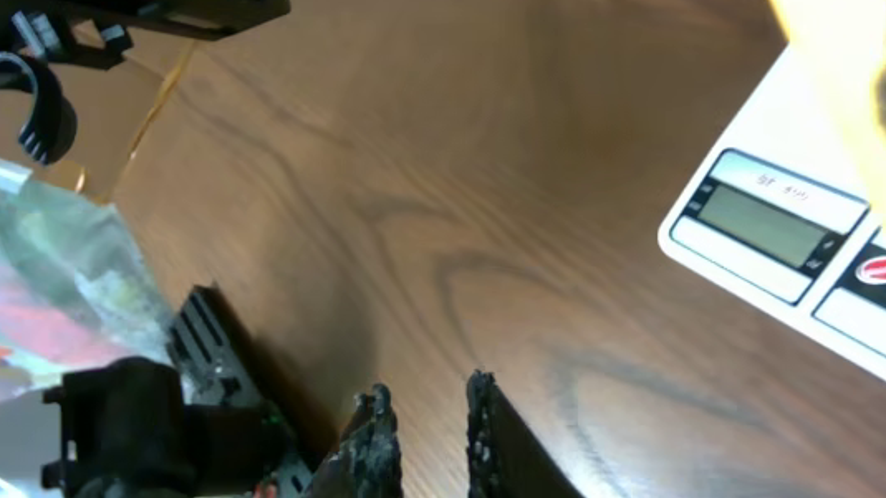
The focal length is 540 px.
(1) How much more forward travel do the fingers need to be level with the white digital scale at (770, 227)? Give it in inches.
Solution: 6.4 inches
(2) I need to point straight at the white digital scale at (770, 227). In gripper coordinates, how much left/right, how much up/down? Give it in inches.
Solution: 6.6 inches right and 1.1 inches down
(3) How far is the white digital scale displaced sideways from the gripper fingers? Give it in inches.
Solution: 6.6 inches right
